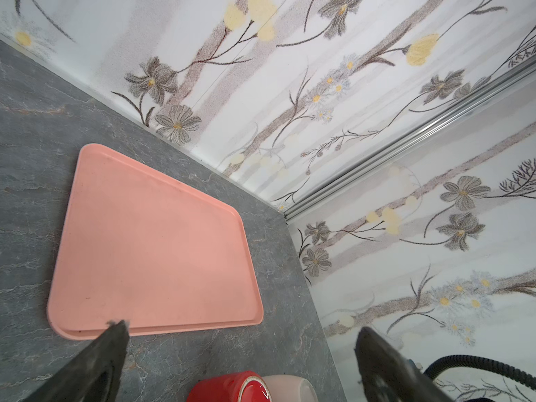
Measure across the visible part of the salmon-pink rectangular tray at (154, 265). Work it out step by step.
Physical size ≈ 26.8 cm
Edges: (143, 164), (157, 333)
Apparent size = √((157 − 143)² + (333 − 164)²) = 170 px
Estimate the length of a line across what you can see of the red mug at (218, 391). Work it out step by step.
Physical size ≈ 10.2 cm
Edges: (190, 391), (268, 391)
Apparent size = 268 − 190 = 78 px
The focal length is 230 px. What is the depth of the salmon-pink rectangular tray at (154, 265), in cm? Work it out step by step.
Distance from the camera = focal length × physical size / apparent size = 230 × 26.8 / 170 = 36.3 cm
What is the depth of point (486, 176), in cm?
64.2
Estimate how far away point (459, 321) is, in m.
0.593
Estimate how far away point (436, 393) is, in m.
0.062
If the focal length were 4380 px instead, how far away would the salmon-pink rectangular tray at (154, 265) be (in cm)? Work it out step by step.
Distance from the camera = focal length × physical size / apparent size = 4380 × 26.8 / 170 = 690.5 cm
